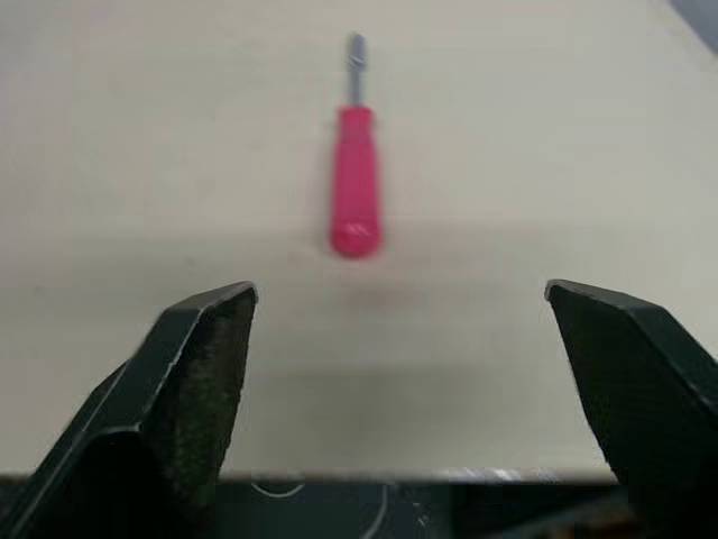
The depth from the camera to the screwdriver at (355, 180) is 19.0cm.
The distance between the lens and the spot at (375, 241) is 17.2cm.
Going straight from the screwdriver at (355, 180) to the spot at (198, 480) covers 14.4cm.
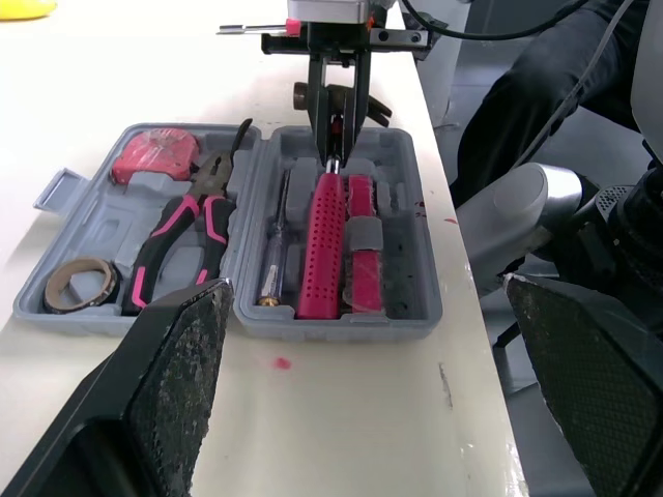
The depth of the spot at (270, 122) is 38.0cm.
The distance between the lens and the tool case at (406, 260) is 26.5cm.
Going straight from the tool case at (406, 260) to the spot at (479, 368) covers 7.8cm.
